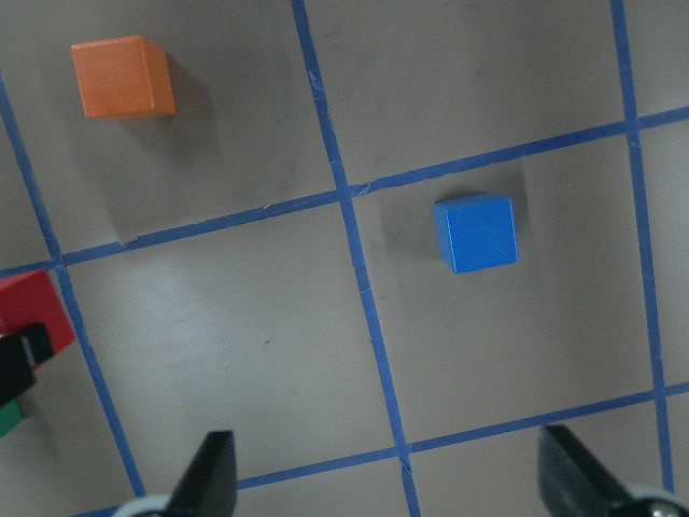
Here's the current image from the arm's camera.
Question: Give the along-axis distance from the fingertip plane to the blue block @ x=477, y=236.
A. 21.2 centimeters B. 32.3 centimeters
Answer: A.

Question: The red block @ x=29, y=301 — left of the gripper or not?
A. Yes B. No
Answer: A.

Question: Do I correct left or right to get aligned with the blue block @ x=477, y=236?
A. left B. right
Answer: B.

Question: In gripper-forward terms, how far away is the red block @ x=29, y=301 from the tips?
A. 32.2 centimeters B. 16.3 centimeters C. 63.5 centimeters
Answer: B.

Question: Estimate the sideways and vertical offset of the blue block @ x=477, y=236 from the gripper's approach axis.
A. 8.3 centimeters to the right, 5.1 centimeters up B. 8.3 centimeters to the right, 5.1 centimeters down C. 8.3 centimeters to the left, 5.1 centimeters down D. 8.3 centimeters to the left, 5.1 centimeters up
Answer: A.

